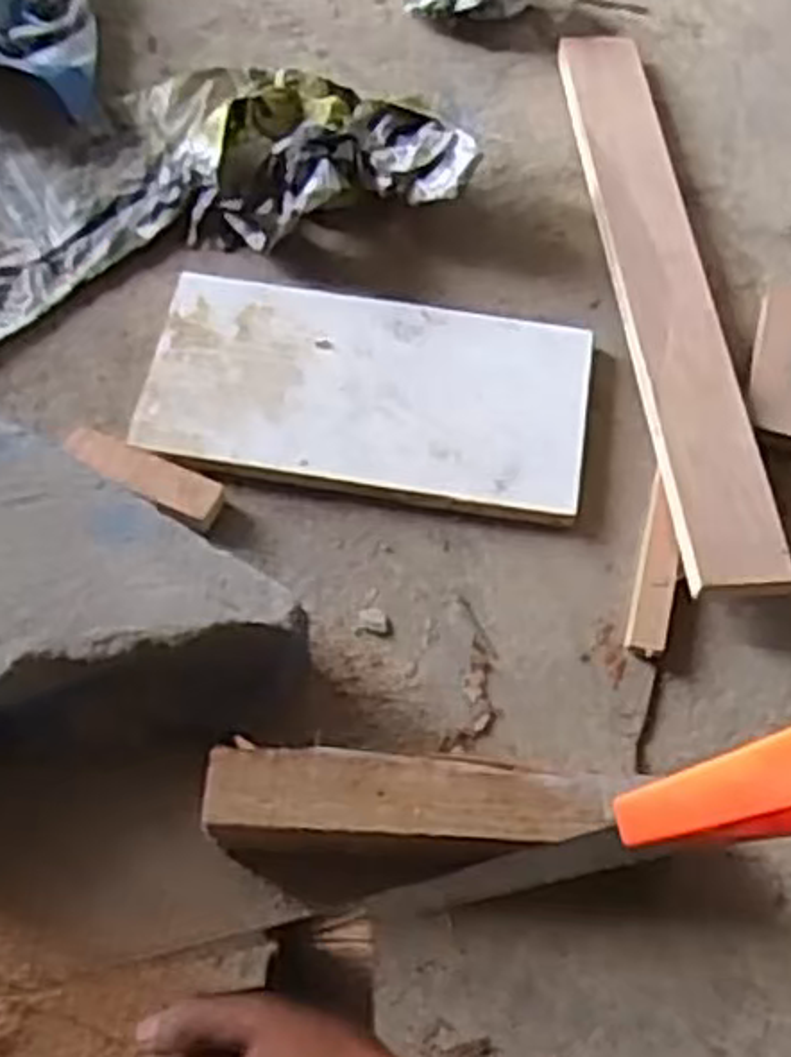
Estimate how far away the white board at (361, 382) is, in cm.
71.8
